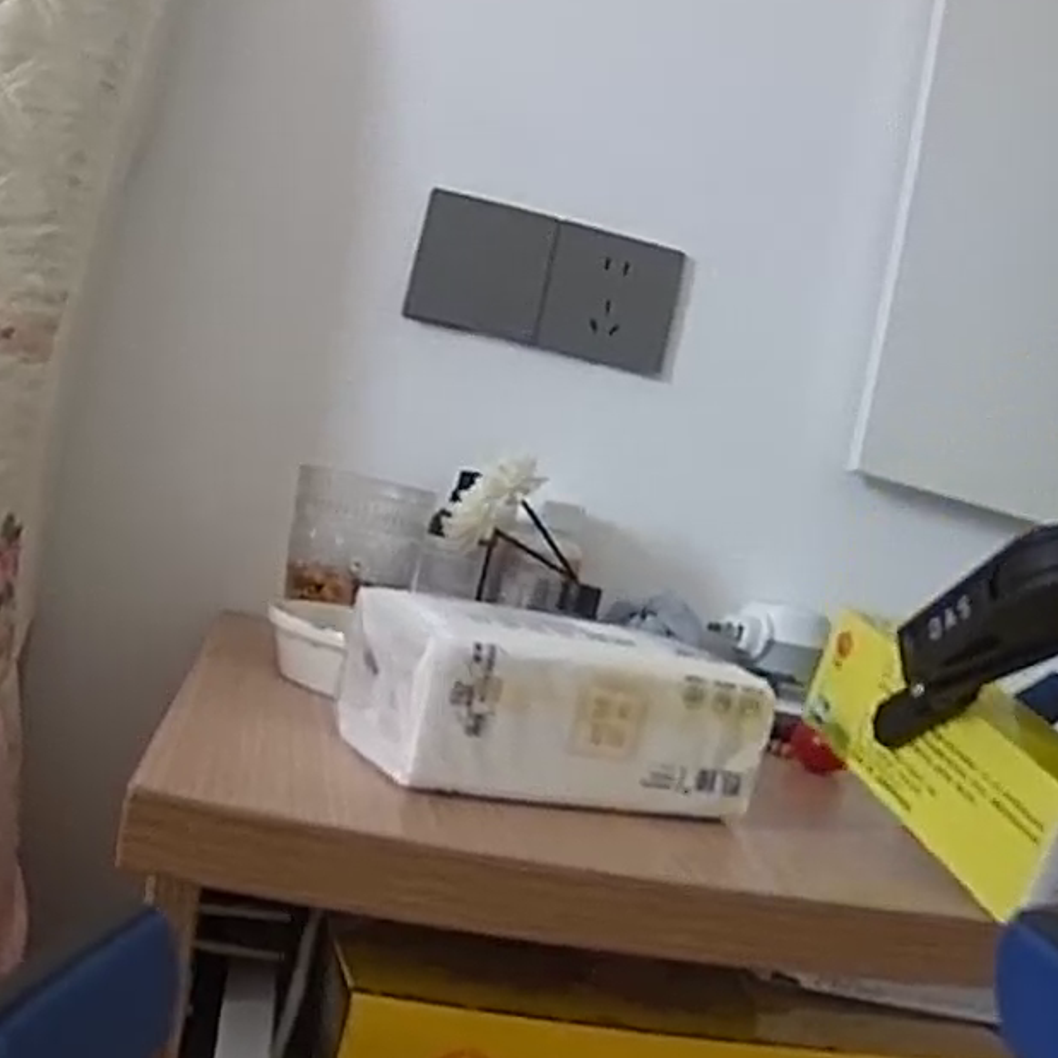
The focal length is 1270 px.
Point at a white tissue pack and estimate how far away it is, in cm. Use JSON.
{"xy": [471, 699], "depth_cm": 40.3}
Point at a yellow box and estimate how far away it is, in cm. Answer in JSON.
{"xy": [995, 793], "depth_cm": 41.8}
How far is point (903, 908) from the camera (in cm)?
39.6
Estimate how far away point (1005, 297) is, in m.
0.835
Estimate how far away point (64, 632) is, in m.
0.743
